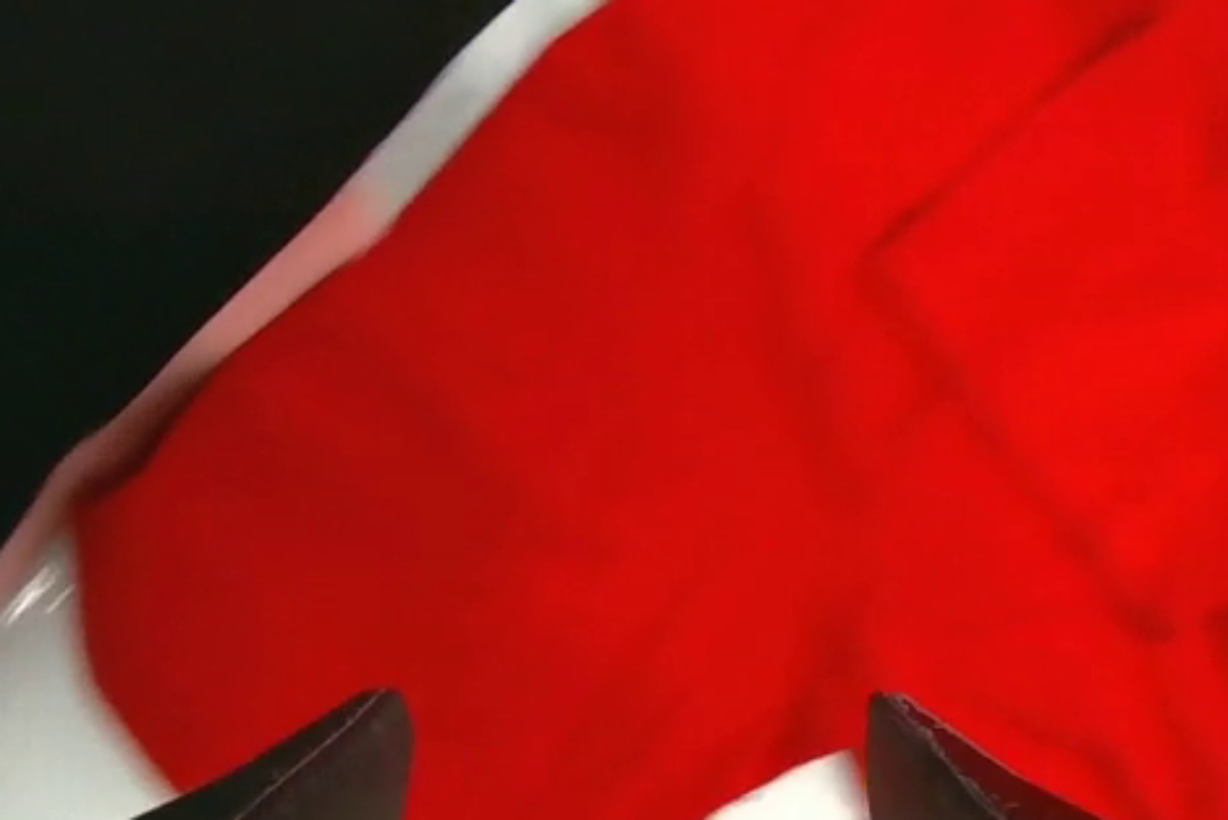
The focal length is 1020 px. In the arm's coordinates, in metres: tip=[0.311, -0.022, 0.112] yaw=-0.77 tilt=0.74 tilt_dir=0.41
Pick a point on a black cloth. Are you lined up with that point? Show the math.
Black cloth: pixel (100, 108)
Spot straight below the gripper: (503, 575)
Offset right in the image ≈ -0.079 m
Offset up in the image ≈ 0.100 m
Image right, in the arm's axes = (cos(yaw), sin(yaw)) = (cos(-0.77), sin(-0.77)) = (0.718, -0.696)
Image up, in the arm's axes = (-sin(yaw), cos(yaw)) = (0.696, 0.718)
Move = offset right × image right + offset up × image up = -0.079 × (0.718, -0.696) + 0.100 × (0.696, 0.718) = (0.013, 0.127) m
New position = tip + move = (0.311, -0.022) + (0.013, 0.127) = (0.324, 0.105) m
Distance to move = √(0.013² + 0.127²) = 0.128 m
Lined up (within 0.02 m)? 0.128 ≥ 0.02, so no
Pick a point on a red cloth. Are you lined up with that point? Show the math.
Red cloth: pixel (967, 310)
Spot straight below the gripper: (503, 575)
Offset right in the image ≈ 0.130 m
Offset up in the image ≈ 0.067 m
Image right, in the arm's axes = (cos(yaw), sin(yaw)) = (cos(-0.77), sin(-0.77)) = (0.718, -0.696)
Image up, in the arm's axes = (-sin(yaw), cos(yaw)) = (0.696, 0.718)
Move = offset right × image right + offset up × image up = 0.130 × (0.718, -0.696) + 0.067 × (0.696, 0.718) = (0.140, -0.042) m
New position = tip + move = (0.311, -0.022) + (0.140, -0.042) = (0.451, -0.064) m
Distance to move = √(0.140² + (-0.042)²) = 0.146 m
Lined up (within 0.02 m)? 0.146 ≥ 0.02, so no
